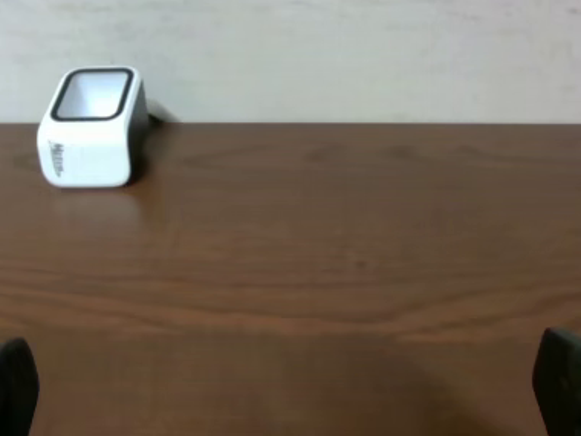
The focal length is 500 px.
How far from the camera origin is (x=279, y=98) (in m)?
0.60

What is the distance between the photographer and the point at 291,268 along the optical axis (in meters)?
0.37

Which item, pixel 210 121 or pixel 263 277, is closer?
pixel 263 277

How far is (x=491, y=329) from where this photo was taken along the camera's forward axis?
31.7 cm

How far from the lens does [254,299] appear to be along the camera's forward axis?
345mm

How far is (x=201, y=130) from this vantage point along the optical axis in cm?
58.4

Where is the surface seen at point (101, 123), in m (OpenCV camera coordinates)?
(-0.176, -0.088, 0.454)

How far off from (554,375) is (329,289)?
0.26 metres

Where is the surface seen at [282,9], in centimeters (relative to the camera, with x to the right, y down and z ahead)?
(-0.9, -23.0, 53.9)

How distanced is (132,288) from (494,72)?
0.46m

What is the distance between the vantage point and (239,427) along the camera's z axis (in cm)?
26.4

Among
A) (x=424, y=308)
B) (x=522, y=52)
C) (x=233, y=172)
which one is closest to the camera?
(x=424, y=308)

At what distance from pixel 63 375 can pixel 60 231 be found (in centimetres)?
16.1

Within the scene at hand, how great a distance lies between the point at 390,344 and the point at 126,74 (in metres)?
0.38

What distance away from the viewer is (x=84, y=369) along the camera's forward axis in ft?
0.98

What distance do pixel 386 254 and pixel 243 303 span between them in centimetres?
11.7

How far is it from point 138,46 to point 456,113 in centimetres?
38.6

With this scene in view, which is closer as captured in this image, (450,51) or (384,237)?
(384,237)

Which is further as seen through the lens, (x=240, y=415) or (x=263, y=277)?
(x=263, y=277)

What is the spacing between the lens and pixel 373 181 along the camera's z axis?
0.48 meters

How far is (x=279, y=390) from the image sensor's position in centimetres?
28.3

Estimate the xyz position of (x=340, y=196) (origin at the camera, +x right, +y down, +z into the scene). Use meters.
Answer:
(0.045, -0.020, 0.453)

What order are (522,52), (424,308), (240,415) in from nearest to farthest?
1. (240,415)
2. (424,308)
3. (522,52)
